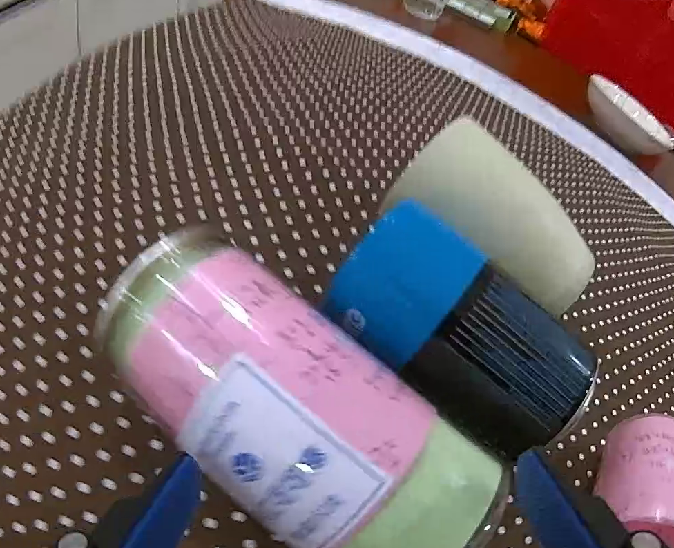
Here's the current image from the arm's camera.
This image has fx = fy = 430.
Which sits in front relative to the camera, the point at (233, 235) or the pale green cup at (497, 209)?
The pale green cup at (497, 209).
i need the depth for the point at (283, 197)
0.236 metres.
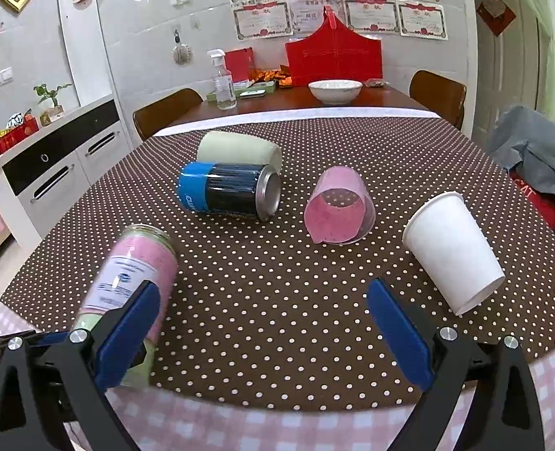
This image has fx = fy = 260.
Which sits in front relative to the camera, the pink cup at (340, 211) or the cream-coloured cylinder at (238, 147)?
The pink cup.
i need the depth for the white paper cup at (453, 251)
0.171 metres.
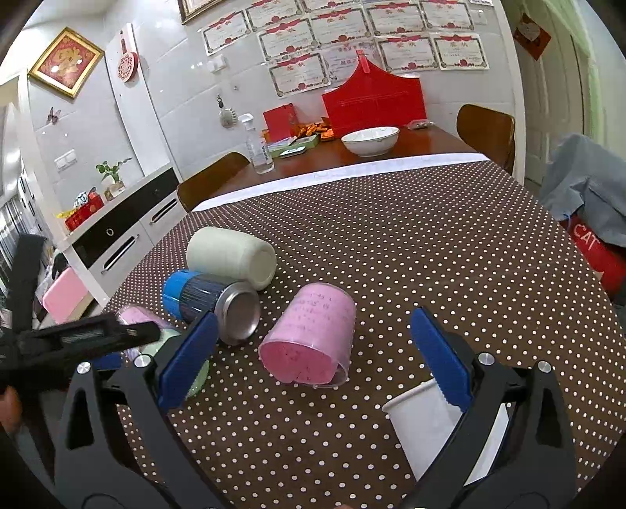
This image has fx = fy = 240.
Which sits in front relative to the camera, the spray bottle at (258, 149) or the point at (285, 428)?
The point at (285, 428).
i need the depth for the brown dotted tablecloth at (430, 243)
0.270 metres.
